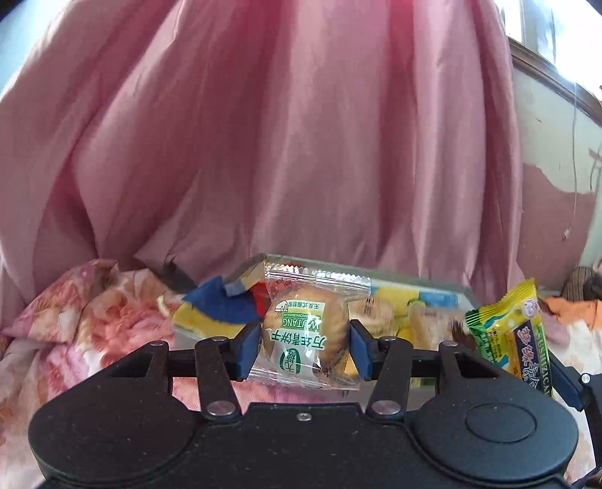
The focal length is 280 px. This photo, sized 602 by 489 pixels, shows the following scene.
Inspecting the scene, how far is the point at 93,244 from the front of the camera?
1.011 feet

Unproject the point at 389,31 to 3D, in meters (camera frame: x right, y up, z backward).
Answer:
(0.126, 0.336, -0.298)

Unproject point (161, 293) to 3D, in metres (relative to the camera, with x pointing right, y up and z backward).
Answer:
(-0.194, -0.046, -0.347)

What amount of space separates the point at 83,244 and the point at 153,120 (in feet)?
0.619

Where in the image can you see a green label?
(306, 331)

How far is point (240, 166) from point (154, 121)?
0.210 metres

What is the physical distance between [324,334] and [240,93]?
46.4 cm

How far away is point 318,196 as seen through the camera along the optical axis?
0.430m

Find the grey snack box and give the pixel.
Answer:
[433, 301]

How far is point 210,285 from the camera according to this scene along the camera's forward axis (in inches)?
12.24

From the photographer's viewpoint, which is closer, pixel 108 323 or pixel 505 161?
pixel 108 323

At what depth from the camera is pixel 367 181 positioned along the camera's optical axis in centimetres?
41.7

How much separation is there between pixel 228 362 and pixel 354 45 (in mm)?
404

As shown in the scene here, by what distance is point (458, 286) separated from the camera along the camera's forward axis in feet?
1.324

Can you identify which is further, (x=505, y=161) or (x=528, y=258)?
(x=528, y=258)

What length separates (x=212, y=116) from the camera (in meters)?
0.424

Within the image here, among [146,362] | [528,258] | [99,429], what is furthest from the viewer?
[528,258]

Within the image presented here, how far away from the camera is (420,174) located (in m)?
0.361

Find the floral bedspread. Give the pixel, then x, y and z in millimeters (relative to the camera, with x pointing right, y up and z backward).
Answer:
(75, 331), at (-262, -82, -237)

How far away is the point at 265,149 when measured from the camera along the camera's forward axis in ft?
1.328
